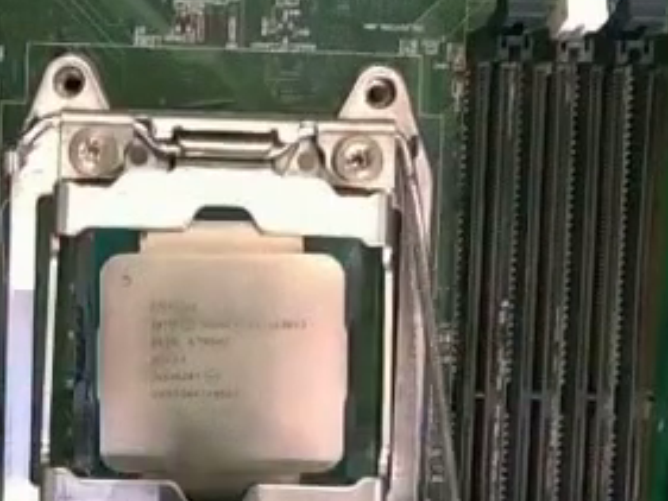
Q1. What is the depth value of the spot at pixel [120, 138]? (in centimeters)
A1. Its depth is about 15.9 centimeters.

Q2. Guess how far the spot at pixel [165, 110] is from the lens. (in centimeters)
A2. I'd estimate 16.6 centimeters.

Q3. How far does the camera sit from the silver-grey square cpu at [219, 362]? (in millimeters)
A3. I'd say 165 millimeters.

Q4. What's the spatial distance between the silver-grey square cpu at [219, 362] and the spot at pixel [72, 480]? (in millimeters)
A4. Straight line: 35 millimeters.

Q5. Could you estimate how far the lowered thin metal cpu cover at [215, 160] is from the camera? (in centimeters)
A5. Approximately 16.3 centimeters.

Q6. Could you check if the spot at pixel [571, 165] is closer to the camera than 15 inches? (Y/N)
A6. Y

